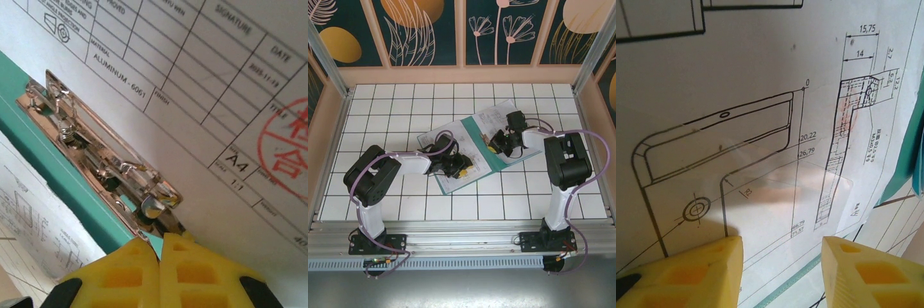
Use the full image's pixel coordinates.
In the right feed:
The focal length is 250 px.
**Question:** Looking through the gripper camera, what's the vertical distance between the gripper's aim line and the line drawing @ 732,159?
(A) 3.9 cm up
(B) 3.9 cm down
**Answer:** (A)

**Question:** Relative to the gripper, how far over to the left or right is the line drawing @ 732,159? Report lengths in centimeters.
**Answer:** 1.4 cm to the left

